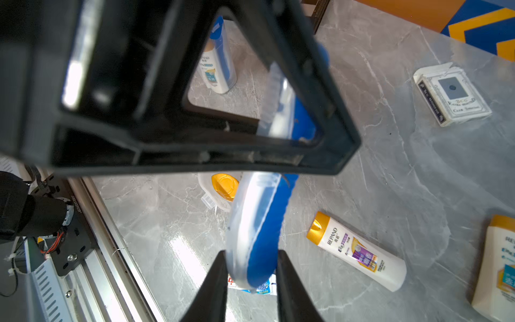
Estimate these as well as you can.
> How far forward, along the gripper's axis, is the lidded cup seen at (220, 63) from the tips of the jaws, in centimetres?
31 cm.
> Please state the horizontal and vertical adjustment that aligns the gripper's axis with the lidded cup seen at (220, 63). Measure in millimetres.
62 mm to the left; 82 mm up.
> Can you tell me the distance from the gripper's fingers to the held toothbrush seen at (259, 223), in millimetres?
33 mm.
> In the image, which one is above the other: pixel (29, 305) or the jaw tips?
The jaw tips.
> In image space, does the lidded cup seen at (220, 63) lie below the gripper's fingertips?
No.
